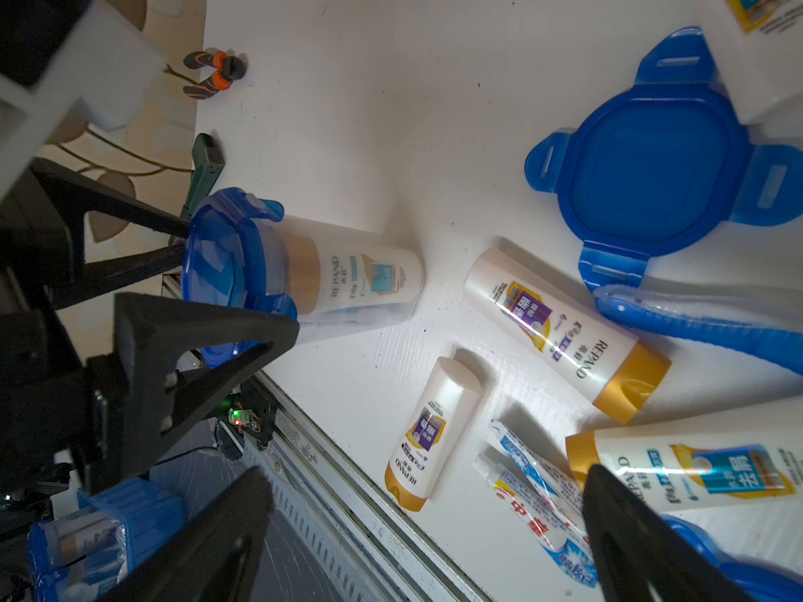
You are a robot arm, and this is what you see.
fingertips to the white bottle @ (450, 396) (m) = 0.141
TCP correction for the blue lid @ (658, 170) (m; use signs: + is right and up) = 0.121, 0.064
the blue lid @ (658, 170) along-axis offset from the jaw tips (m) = 0.121
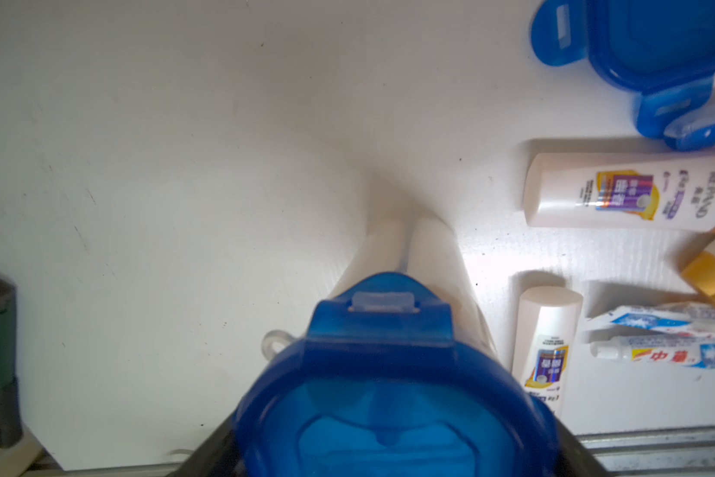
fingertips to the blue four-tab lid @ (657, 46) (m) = 0.205
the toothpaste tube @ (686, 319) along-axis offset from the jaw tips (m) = 0.090
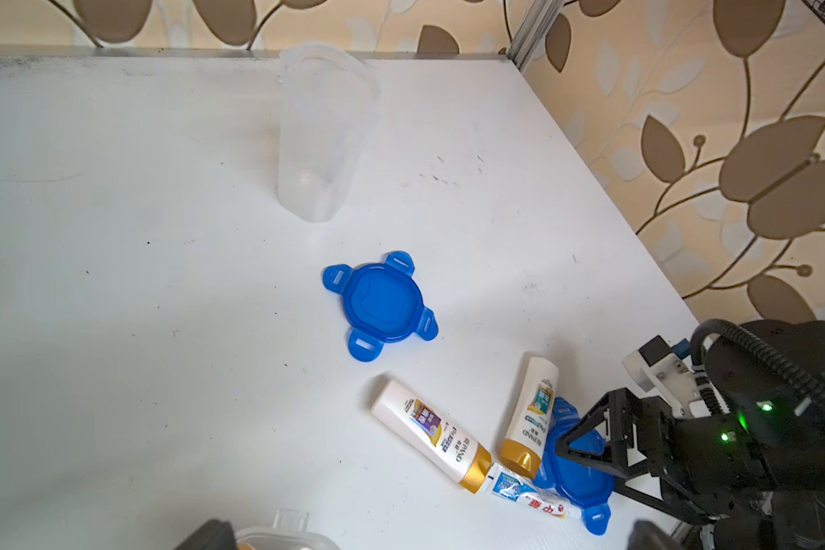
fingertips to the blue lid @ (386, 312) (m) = 0.318
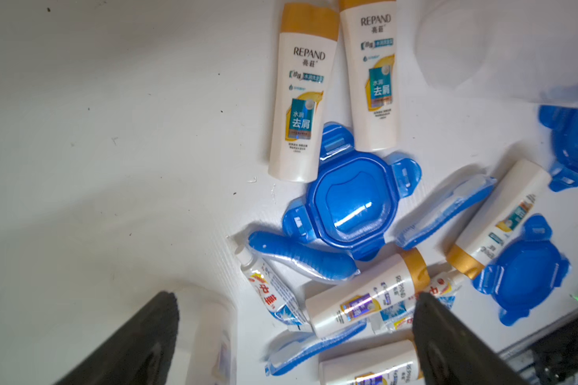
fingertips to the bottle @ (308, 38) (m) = 0.155
